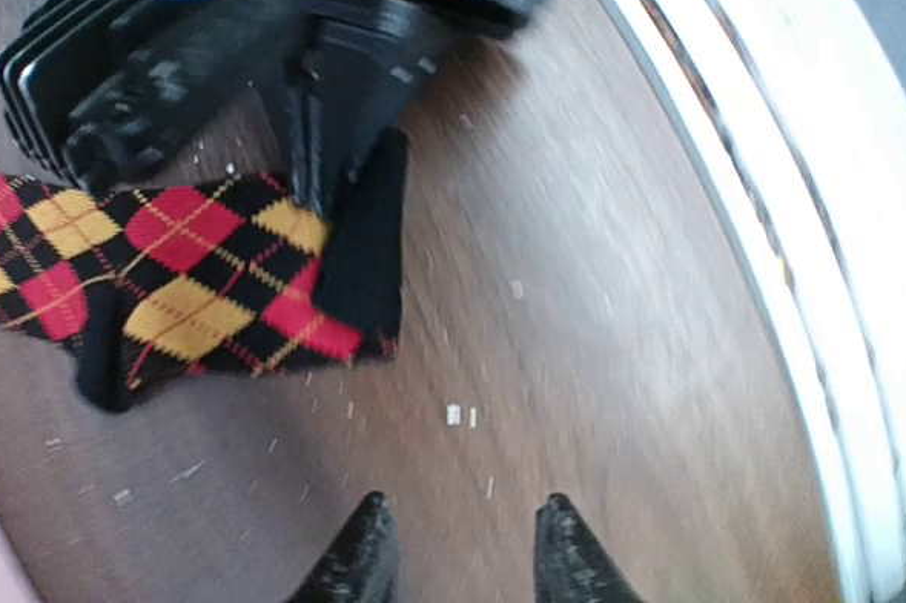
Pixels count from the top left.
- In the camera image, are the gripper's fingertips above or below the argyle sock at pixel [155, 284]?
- Below.
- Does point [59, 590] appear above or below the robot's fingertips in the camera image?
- Below.
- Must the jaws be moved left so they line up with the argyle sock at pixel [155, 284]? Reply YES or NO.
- YES.
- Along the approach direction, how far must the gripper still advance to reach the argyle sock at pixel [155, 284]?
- 0.097 m.
